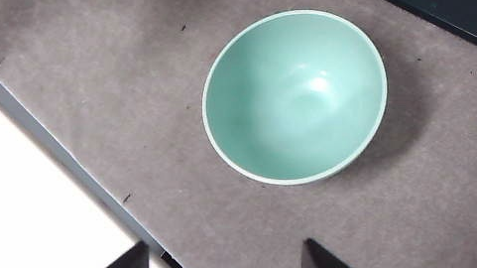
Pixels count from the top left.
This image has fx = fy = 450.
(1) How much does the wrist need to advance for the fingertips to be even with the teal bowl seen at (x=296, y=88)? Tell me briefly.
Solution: The teal bowl is 9.0 inches ahead.
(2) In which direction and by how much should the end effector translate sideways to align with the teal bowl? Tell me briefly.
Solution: Should be 2.2 inches right.
